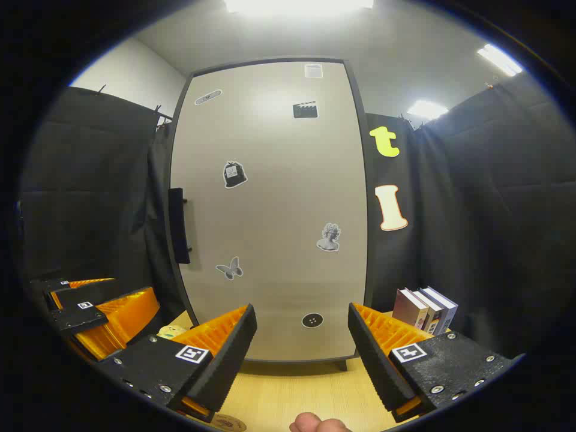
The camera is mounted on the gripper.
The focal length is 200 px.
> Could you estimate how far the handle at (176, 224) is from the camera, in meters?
0.329 meters
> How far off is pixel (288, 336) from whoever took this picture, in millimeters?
354 millimeters
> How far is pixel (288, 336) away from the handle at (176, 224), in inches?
14.1 inches
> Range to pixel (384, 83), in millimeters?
1541 millimeters
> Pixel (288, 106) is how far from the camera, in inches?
12.8 inches
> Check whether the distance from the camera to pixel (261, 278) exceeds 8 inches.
yes
